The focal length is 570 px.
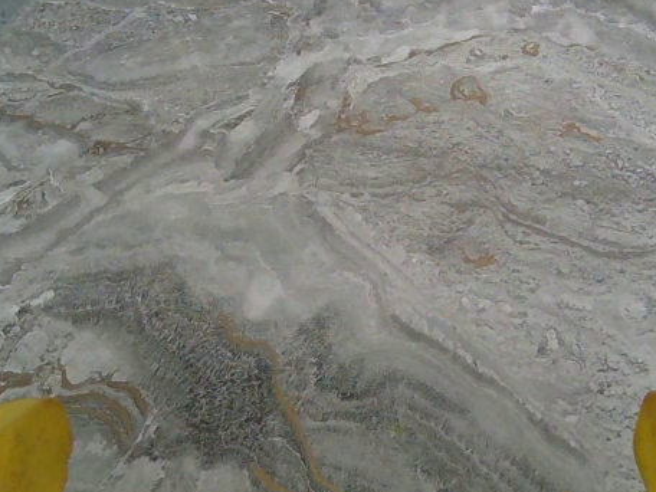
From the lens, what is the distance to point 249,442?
5.83 inches

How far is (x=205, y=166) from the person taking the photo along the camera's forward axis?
8.14 inches

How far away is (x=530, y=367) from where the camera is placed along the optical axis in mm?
148

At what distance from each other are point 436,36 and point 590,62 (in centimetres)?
6.1

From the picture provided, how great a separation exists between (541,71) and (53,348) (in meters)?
0.19

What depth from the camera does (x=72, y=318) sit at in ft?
0.58

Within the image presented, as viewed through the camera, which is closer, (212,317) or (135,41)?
(212,317)

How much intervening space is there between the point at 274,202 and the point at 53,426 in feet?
0.36

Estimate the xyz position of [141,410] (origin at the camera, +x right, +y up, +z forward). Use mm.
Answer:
(-51, -45, 158)

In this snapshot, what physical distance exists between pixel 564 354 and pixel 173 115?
16.7cm

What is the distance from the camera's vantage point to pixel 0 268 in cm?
19.4

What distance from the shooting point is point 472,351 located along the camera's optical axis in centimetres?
15.3

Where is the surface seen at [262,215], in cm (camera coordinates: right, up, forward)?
(-2.2, 1.0, 19.0)

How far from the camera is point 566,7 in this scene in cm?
22.8

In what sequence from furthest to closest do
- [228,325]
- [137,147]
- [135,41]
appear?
[135,41]
[137,147]
[228,325]

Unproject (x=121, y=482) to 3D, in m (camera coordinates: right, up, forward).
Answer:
(-0.053, -0.060, 0.148)

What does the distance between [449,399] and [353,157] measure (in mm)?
90

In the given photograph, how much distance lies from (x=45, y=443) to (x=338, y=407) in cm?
7.6

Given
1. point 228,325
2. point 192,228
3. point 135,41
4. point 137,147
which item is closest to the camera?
point 228,325

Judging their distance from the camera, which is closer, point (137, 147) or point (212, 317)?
point (212, 317)

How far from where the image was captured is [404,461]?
14.0 cm

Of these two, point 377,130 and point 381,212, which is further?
point 377,130

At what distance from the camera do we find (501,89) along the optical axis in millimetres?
206
